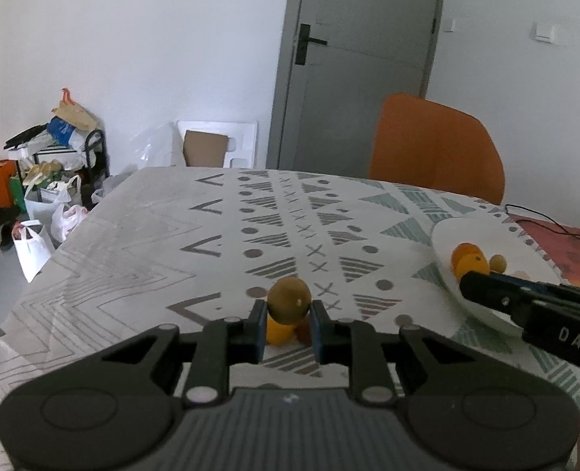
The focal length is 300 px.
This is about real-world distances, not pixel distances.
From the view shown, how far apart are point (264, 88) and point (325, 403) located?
1.641m

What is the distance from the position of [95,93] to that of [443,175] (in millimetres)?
1791

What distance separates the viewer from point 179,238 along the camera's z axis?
303 mm

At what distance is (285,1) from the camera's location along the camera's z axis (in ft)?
3.927

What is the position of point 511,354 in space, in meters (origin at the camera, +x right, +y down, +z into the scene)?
(0.216, 0.116, 0.215)

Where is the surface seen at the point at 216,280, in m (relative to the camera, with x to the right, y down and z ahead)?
(-0.066, 0.040, 0.259)

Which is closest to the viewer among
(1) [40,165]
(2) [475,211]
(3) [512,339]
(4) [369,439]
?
(4) [369,439]

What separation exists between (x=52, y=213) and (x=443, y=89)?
85.67 inches

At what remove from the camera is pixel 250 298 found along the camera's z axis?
24.9 cm

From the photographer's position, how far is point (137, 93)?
1378mm

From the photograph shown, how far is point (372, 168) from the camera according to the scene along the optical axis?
0.677 meters

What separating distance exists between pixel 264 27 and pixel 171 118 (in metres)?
0.714

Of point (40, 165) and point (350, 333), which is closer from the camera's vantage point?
point (350, 333)

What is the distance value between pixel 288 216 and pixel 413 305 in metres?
0.183

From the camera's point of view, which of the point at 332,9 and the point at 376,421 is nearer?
the point at 376,421

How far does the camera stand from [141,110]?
1434 millimetres

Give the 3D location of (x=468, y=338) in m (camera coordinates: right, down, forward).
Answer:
(0.167, 0.096, 0.231)

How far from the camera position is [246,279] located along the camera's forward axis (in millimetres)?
266

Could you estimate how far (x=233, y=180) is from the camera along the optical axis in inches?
17.38

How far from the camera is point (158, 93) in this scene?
4.595ft

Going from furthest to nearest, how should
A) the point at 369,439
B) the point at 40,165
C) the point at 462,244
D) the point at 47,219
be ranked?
the point at 40,165, the point at 47,219, the point at 462,244, the point at 369,439

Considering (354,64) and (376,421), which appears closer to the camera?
(376,421)

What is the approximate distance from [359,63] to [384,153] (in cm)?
106.8
